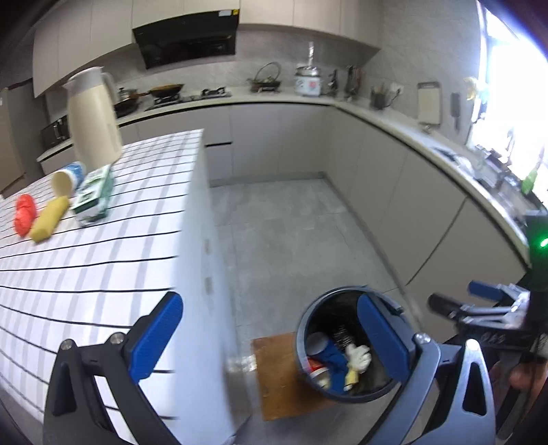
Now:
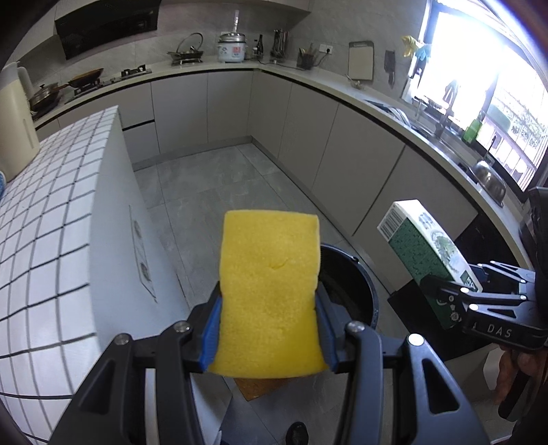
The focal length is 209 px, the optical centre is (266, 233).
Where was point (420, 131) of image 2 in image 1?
[481, 182]
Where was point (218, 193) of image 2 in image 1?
[284, 223]
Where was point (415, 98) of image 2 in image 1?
[478, 145]
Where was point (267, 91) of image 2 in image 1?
[341, 129]
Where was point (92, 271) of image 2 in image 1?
[174, 279]
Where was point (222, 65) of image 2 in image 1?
[299, 98]
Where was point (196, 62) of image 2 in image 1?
[274, 92]
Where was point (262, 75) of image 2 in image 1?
[336, 112]
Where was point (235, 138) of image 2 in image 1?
[307, 172]
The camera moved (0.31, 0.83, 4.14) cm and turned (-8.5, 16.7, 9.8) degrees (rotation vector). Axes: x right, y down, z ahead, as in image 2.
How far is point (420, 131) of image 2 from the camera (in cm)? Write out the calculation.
Match in image 1: (481, 182)
Lens distortion: too large to triangulate
Depth by eye: about 89.4 cm
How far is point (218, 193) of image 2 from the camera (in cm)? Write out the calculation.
Match in image 1: (284, 223)
Lens distortion: small
With the camera's turn undone = (284, 223) rotated by (8.5, -16.7, -9.8) degrees = (218, 193)
Shift in x = 218 - 218 = 0 px, too small to triangulate
Depth by eye: about 143.6 cm
